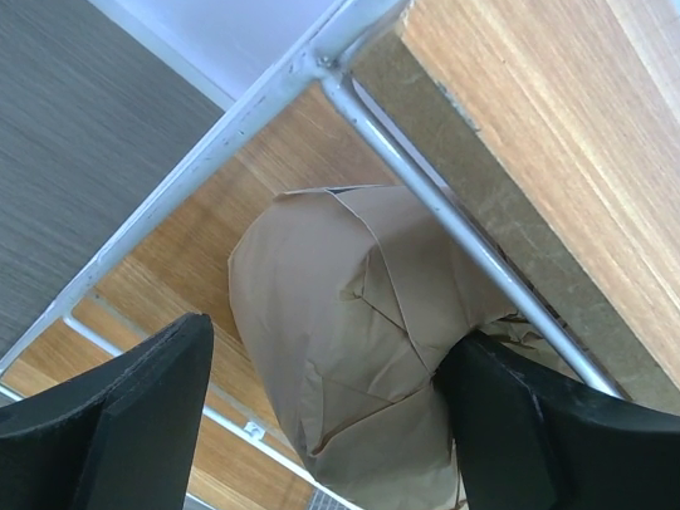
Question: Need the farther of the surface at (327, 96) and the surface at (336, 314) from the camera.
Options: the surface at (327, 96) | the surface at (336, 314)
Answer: the surface at (336, 314)

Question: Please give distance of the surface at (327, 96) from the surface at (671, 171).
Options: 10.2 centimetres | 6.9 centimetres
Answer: 10.2 centimetres

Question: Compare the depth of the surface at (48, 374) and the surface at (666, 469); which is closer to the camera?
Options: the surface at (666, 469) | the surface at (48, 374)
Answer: the surface at (666, 469)

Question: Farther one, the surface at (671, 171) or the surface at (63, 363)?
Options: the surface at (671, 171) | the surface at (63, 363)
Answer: the surface at (63, 363)

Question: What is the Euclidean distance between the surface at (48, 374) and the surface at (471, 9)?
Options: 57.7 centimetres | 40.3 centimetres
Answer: 40.3 centimetres

